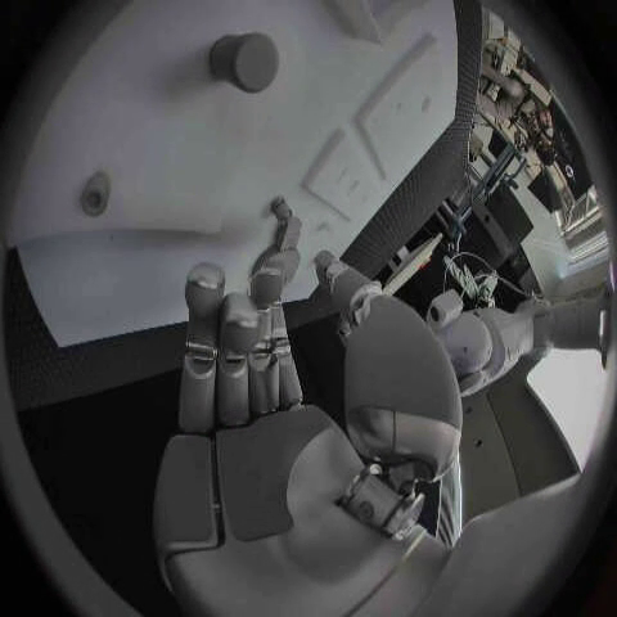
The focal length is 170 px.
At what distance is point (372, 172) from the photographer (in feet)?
0.554

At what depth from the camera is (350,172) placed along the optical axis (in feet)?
0.480

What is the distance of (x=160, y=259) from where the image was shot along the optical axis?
0.103 meters

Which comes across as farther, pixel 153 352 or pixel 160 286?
pixel 153 352

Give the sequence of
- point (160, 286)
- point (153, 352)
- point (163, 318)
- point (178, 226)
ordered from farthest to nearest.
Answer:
point (153, 352), point (163, 318), point (160, 286), point (178, 226)

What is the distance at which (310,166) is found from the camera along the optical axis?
0.127 m

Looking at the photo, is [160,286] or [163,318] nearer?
[160,286]

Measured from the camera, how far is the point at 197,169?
0.071 metres

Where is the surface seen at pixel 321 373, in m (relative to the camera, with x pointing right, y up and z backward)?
(0.096, -0.277, -0.889)

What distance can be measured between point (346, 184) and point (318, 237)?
0.071m

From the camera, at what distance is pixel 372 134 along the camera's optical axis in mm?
118

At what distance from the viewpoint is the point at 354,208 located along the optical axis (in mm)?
200

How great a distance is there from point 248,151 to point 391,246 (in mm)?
494

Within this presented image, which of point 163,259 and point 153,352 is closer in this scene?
point 163,259

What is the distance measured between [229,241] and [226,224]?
1.6 centimetres

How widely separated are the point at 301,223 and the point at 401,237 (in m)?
0.436

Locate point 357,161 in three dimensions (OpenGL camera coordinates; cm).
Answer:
(5.2, 11.3, -13.9)

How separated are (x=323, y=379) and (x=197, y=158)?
2.940 ft

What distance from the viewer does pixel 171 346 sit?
0.193m

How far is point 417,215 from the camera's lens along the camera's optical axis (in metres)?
0.398

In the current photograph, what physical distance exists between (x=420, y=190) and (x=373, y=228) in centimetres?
14.5

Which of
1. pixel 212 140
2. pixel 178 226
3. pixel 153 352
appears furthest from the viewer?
pixel 153 352

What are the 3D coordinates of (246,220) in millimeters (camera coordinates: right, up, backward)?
(-48, 59, -134)
